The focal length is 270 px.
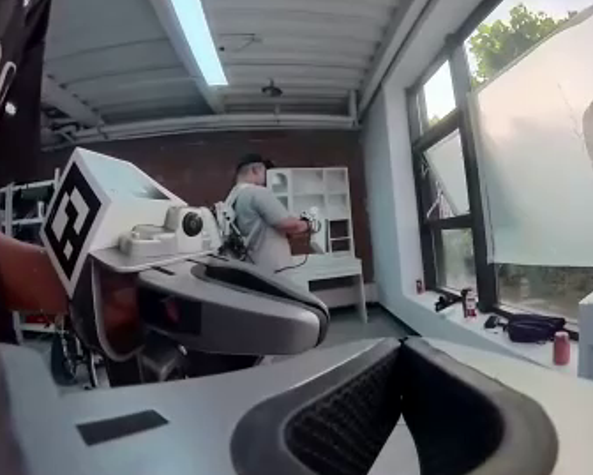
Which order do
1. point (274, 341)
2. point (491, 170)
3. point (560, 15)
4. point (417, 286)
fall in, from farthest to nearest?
point (417, 286), point (491, 170), point (560, 15), point (274, 341)

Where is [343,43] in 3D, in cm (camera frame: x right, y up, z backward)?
(32.5, 190.2, -226.2)

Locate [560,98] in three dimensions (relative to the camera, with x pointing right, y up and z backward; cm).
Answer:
(125.0, 71.1, -77.8)

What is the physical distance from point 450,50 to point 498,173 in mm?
1140

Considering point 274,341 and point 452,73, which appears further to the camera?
point 452,73

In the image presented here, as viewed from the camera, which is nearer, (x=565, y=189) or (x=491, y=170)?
(x=565, y=189)

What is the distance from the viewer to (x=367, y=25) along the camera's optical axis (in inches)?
77.67

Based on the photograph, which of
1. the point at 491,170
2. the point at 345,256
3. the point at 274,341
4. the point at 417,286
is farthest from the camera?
the point at 345,256

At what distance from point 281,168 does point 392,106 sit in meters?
1.571

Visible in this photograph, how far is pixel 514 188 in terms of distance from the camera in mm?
1230

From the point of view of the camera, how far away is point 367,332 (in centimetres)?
261.8

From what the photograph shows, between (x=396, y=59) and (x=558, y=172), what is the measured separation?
190.8 cm

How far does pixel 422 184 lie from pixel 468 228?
32.73 inches

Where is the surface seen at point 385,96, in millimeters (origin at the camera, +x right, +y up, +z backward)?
(866, 1525, -2530)

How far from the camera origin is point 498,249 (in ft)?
4.756

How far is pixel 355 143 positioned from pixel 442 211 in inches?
69.46

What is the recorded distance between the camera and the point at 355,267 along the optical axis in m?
3.095

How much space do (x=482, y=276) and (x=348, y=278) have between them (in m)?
1.985

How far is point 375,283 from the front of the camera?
3.413 metres

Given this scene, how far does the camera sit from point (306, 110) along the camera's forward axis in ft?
11.659

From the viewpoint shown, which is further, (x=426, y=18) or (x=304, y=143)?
(x=304, y=143)

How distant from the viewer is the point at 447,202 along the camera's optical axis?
209.9 centimetres

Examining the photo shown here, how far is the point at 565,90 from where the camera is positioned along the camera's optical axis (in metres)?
0.734
